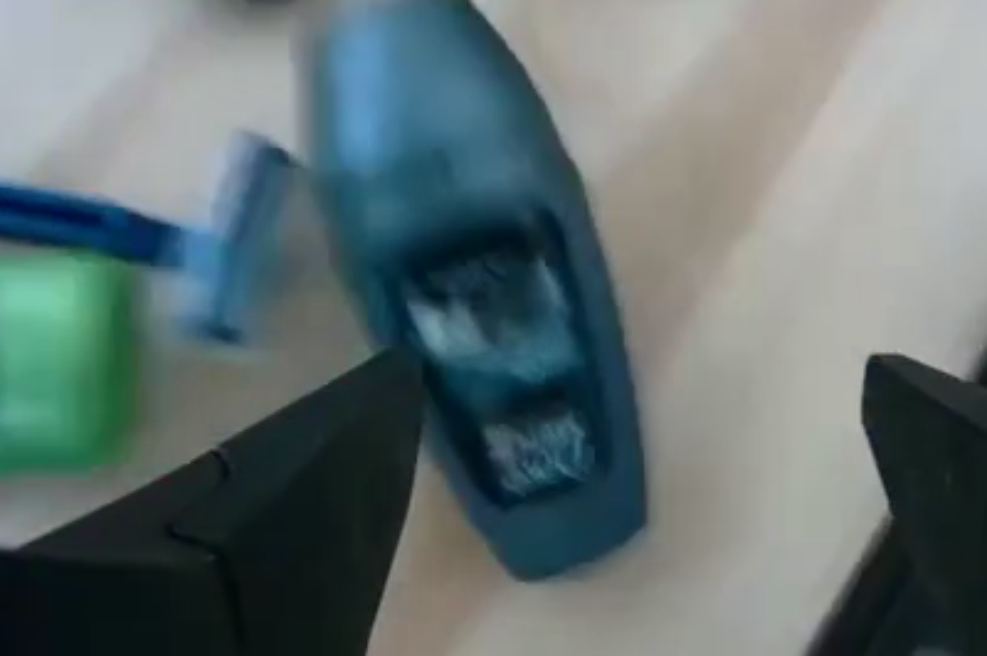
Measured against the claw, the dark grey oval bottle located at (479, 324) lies left.
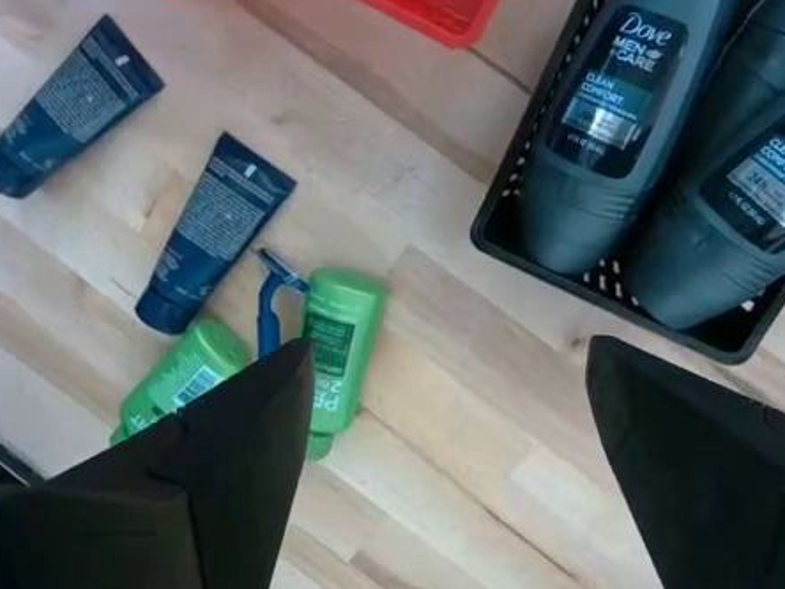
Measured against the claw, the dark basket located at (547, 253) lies right.
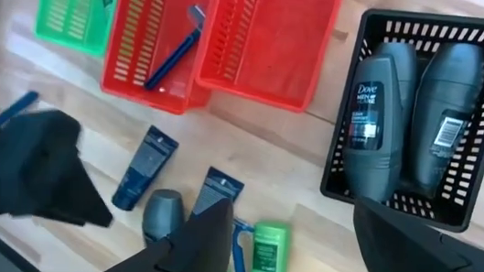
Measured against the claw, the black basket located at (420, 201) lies right.
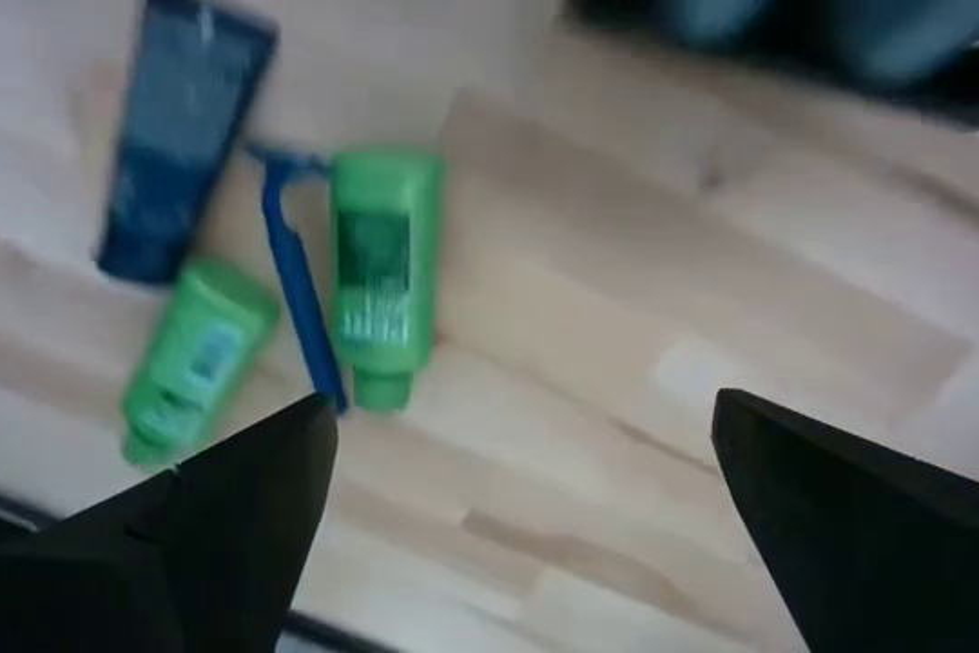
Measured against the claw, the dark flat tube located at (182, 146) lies left.
